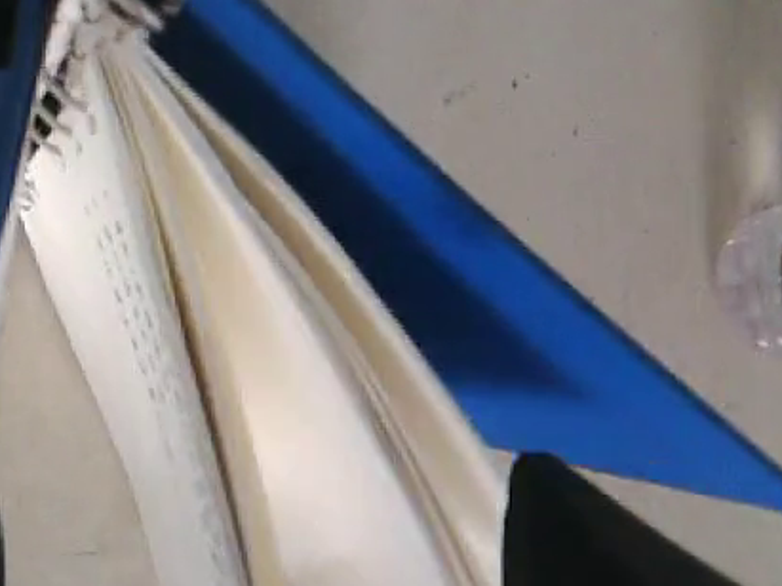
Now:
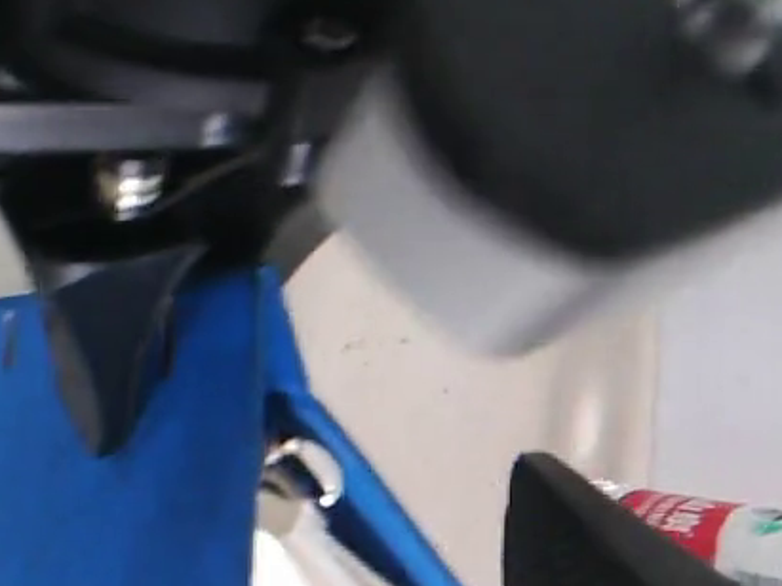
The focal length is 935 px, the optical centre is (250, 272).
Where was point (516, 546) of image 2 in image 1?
on the gripper
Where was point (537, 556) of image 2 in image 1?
on the gripper
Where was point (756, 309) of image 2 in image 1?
out of view
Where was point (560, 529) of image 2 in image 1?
on the gripper
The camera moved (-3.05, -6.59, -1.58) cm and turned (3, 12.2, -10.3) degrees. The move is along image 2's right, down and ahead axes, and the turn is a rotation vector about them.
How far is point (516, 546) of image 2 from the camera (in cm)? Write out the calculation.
Match in image 1: it moves with the camera, so can't triangulate
Depth ≈ 10.3 cm
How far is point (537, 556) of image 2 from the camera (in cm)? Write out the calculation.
Match in image 1: it moves with the camera, so can't triangulate
Depth ≈ 9.7 cm
